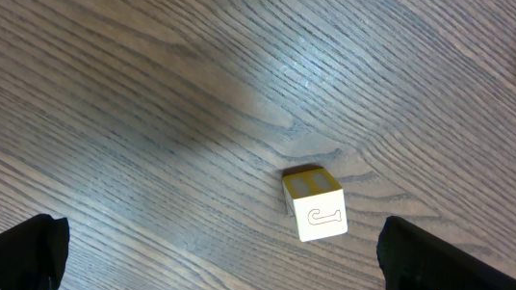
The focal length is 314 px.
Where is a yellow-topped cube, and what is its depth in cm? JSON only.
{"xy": [316, 211], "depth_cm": 18.3}
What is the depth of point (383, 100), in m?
0.196
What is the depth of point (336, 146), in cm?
20.4
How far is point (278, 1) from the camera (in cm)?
17.8
